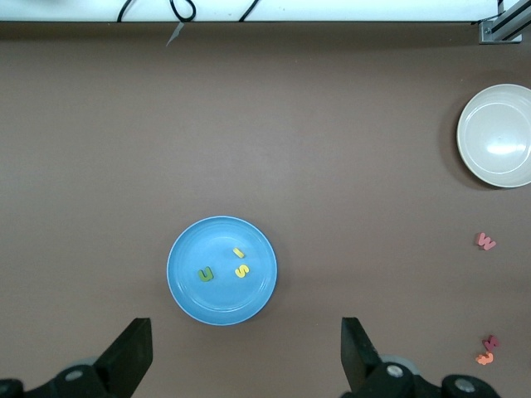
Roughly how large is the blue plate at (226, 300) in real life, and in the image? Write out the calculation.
True span ~ 19.8 cm
Edges: (221, 216), (221, 325)
Apparent span = 325 - 216 = 109 px
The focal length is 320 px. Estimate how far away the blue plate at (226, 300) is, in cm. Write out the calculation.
Distance = focal length * true span / apparent span = 320 * 19.8 / 109 = 58.1 cm
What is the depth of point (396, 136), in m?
0.621
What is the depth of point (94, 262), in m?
0.593
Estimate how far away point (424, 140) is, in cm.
62.3
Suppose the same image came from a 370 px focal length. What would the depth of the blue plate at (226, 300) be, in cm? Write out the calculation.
Distance = focal length * true span / apparent span = 370 * 19.8 / 109 = 67.2 cm
